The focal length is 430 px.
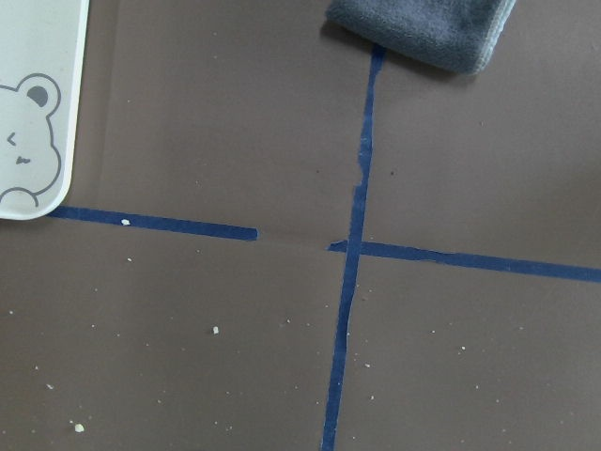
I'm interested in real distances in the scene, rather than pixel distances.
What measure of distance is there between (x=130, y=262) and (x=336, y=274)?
0.513ft

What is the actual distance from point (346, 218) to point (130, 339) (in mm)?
187

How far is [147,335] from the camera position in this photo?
328mm

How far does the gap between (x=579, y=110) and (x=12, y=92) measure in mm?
426

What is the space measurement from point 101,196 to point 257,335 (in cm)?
15.9

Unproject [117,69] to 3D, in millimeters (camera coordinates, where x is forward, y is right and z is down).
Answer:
(331, -140, -117)

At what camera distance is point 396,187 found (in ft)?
1.053

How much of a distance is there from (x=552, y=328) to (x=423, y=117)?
180 mm

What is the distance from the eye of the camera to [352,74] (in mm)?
323

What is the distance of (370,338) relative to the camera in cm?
32.1

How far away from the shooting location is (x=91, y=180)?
1.085 ft

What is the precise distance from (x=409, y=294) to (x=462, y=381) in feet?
0.243

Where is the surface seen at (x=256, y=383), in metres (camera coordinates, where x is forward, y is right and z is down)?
(0.324, -0.033, 0.119)

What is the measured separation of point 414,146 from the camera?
0.321 m

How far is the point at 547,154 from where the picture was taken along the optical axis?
1.039ft

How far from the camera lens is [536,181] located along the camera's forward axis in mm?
317

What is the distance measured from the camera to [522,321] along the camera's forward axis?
0.316m

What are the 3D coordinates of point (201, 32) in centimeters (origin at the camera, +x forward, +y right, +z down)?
(32.8, -7.6, -14.5)
